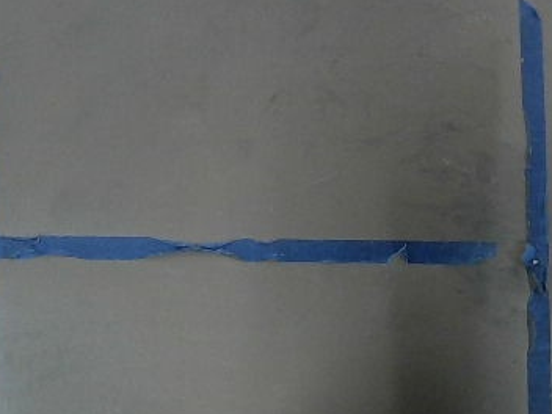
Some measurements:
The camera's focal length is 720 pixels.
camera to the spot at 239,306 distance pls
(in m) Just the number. 0.305
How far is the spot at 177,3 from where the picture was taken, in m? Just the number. 0.324
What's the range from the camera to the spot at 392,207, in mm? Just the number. 316
